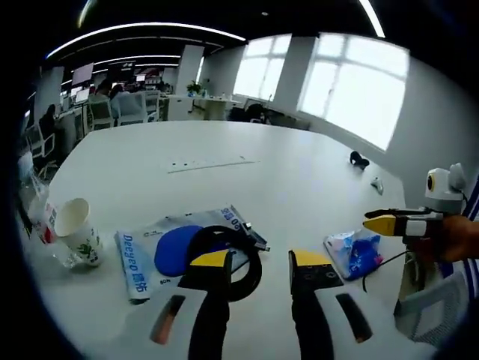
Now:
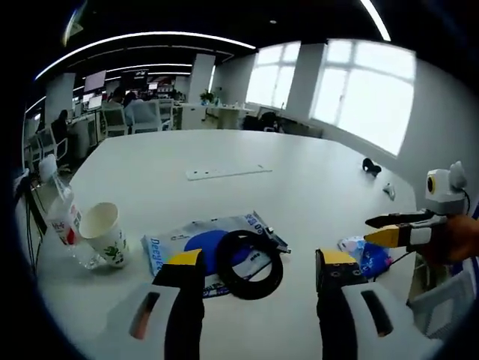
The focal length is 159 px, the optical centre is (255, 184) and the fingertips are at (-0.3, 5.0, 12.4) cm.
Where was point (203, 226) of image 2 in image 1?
[177, 221]
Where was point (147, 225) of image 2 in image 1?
[121, 221]
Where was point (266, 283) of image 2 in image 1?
[244, 284]
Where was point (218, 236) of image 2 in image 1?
[192, 232]
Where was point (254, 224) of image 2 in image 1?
[230, 219]
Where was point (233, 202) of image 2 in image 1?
[211, 195]
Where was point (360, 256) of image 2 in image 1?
[348, 256]
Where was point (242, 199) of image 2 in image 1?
[223, 192]
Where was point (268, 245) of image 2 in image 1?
[245, 242]
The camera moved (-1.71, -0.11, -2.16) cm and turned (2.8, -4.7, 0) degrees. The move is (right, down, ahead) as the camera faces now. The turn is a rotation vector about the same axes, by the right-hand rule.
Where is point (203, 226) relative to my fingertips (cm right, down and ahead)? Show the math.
Match in image 1: (177, 221)
Lens distortion: too large to triangulate
Estimated depth ≈ 26.2 cm
Right of the camera ≈ -9.0 cm
Down from the camera ≈ 7.2 cm
Offset = (right, down, depth) - fingertips = (-9.0, 7.2, 26.2) - (-0.3, 5.0, 12.4) = (-8.7, 2.2, 13.8) cm
Between the fingers? no
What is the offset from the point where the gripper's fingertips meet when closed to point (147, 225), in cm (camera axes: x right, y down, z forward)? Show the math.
Match in image 1: (121, 221)
Lens distortion: too large to triangulate
Estimated depth ≈ 23.9 cm
Right of the camera ≈ -20.2 cm
Down from the camera ≈ 7.5 cm
Offset = (right, down, depth) - fingertips = (-20.2, 7.5, 23.9) - (-0.3, 5.0, 12.4) = (-19.9, 2.5, 11.5) cm
Between the fingers? no
